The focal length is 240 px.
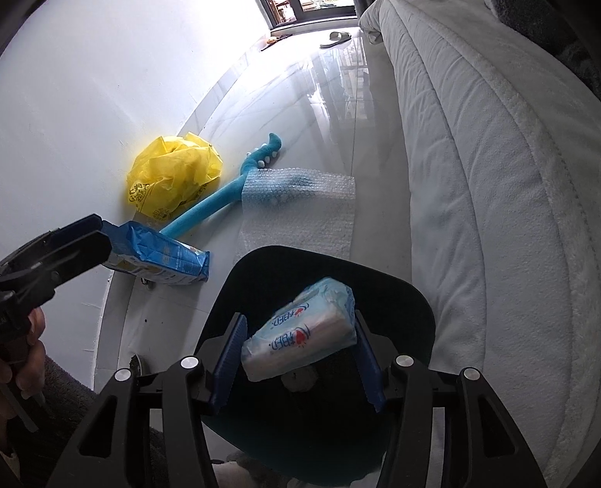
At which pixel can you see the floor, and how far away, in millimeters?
(297, 121), 770 millimeters

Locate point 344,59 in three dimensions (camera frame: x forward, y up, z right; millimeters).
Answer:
(913, 924, 223)

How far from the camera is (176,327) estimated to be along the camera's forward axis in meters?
0.572

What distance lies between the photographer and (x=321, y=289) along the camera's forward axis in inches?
4.31

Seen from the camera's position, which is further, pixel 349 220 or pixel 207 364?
pixel 349 220

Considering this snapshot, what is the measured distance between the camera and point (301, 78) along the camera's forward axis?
913 mm

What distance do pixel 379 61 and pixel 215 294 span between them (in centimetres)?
120.5

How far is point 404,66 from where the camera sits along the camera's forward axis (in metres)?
0.290

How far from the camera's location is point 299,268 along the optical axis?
0.798ft

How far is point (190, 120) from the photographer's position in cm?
88.5

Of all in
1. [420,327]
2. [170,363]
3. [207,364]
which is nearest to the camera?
[207,364]

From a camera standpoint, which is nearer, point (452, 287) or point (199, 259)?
point (452, 287)

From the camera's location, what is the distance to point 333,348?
0.096 meters

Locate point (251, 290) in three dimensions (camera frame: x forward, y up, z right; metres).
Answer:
(0.263, -0.052, -0.056)

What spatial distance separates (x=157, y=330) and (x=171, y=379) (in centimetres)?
68.4

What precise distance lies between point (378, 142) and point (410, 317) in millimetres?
586

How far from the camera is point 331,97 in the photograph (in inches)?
30.97

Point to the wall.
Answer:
(103, 89)

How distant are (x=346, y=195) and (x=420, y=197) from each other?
0.345 m
